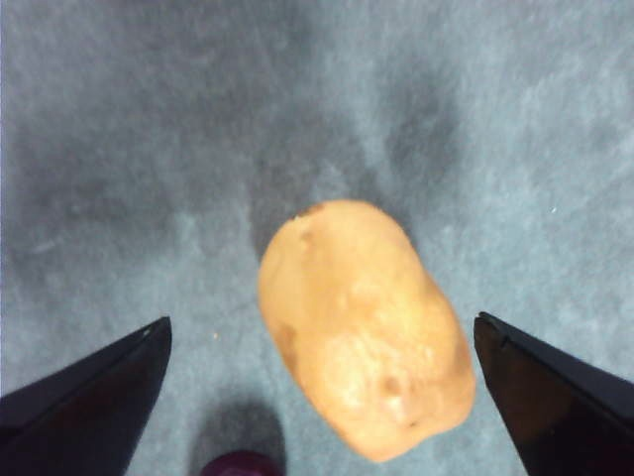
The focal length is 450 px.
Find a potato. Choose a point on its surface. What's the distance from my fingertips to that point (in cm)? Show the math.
Where the fingertips would meet: at (324, 329), depth ≈ 13.3 cm
Potato: at (364, 327), depth ≈ 13.1 cm
Forward = object depth - fingertip depth = 13.1 - 13.3 = -0.2 cm
Right of the fingertips ≈ 1.2 cm
Down from the fingertips ≈ -0.1 cm
Straight-line distance = √(forward² + right² + down²) = √((-0.2)² + 1.2² + (-0.1)²) = 1.2 cm
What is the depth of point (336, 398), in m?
0.132
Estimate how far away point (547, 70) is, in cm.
21.0
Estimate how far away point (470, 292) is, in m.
0.204
